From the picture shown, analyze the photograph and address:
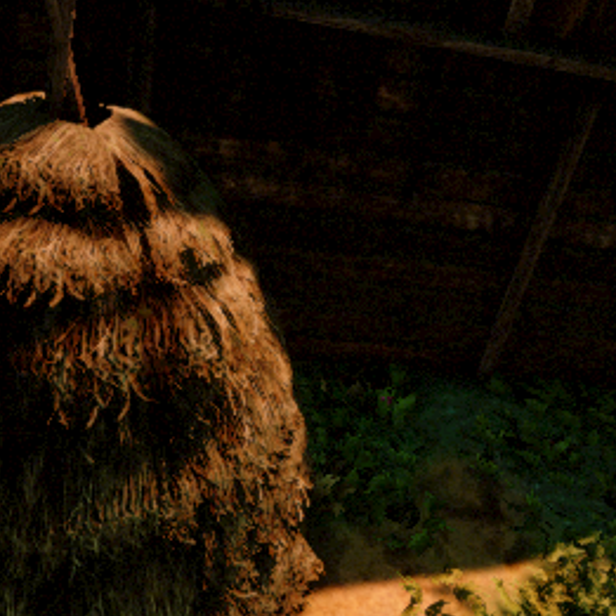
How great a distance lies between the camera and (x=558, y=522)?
7062 mm

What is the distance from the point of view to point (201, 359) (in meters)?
3.83

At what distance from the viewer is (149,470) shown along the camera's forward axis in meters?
3.85

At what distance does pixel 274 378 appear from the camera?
4.49 metres

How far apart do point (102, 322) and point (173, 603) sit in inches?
65.2

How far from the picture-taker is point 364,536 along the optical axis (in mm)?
6189

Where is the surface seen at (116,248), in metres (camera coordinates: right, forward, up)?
(-0.89, 3.68, 0.28)

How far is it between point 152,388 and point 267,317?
3.60ft

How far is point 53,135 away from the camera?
12.2ft

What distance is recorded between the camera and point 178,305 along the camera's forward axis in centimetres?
383

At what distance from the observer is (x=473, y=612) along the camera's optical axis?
19.5 feet

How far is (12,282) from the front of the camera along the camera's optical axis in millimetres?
3455

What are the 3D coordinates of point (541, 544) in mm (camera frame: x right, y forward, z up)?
(2176, 6799, -2175)

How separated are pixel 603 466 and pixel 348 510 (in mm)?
3159

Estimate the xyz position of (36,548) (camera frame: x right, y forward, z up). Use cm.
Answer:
(-126, 370, -114)
